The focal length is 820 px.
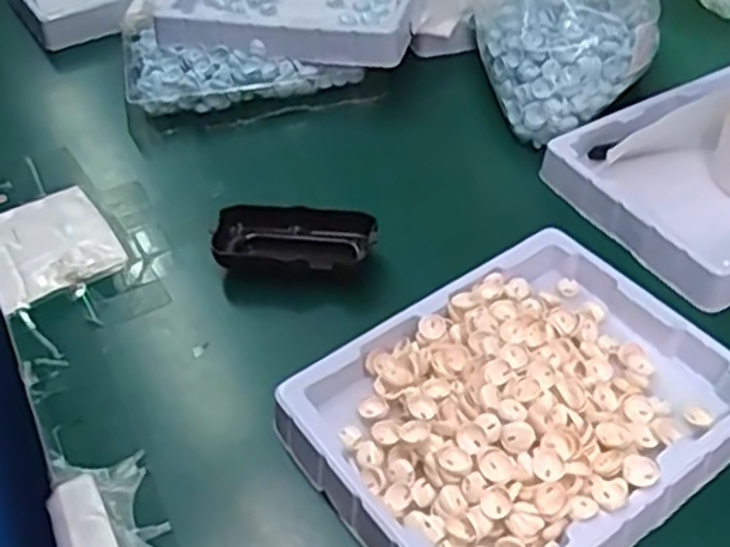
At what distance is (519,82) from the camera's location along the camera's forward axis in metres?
0.636

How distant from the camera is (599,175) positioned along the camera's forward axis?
580 millimetres

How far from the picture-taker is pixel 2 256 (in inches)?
22.95

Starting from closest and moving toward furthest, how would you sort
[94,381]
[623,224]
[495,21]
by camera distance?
[94,381], [623,224], [495,21]

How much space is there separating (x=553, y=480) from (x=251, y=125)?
41.0 cm

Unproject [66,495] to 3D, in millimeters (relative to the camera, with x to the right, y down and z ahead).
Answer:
(-160, 119, 438)

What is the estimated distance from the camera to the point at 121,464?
1.479 feet

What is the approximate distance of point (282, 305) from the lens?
0.545 metres

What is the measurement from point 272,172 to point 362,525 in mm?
334

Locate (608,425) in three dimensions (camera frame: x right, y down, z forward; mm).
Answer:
(125, 78, 427)

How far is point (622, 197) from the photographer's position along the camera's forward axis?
56.6 centimetres

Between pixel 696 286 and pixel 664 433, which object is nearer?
pixel 664 433

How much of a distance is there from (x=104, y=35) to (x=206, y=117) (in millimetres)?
212

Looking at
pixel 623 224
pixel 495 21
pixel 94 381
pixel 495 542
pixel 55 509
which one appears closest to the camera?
pixel 495 542

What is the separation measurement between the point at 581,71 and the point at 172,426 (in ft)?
1.297

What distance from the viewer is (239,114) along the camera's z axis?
0.690m

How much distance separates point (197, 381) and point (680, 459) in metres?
0.271

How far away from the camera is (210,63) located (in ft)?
2.243

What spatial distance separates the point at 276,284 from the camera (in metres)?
0.547

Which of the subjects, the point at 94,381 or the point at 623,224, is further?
the point at 623,224

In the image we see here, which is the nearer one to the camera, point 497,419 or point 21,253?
point 497,419

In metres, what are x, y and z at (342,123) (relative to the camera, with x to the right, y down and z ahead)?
(-0.019, -0.128, 0.694)

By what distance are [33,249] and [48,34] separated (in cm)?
30.7
